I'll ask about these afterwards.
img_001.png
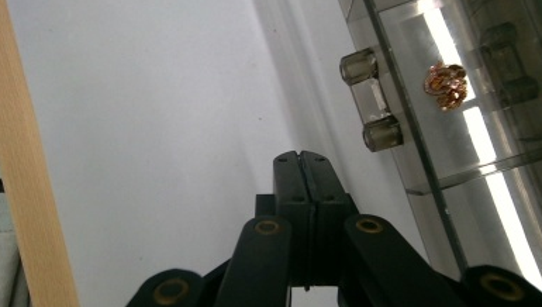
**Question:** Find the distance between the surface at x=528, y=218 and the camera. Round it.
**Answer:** 15 centimetres

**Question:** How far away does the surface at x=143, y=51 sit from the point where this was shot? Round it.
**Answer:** 16 centimetres

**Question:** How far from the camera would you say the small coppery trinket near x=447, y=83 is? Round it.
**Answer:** 12 centimetres

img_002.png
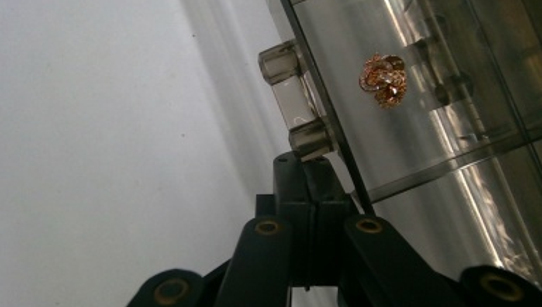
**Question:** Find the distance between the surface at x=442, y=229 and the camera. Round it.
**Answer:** 14 centimetres

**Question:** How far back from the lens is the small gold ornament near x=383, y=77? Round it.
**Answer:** 10 centimetres

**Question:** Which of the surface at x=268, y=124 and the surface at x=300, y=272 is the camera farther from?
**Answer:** The surface at x=268, y=124

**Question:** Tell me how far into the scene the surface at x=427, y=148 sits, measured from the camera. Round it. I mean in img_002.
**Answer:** 14 centimetres

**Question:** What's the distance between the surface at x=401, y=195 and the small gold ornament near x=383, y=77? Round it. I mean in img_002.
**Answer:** 6 centimetres

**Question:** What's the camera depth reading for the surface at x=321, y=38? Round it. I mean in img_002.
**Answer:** 14 centimetres

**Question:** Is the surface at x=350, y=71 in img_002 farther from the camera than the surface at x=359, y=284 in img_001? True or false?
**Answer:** True

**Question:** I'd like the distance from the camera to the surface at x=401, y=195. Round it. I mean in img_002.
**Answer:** 14 centimetres

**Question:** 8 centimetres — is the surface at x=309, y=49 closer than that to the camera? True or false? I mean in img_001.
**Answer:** False

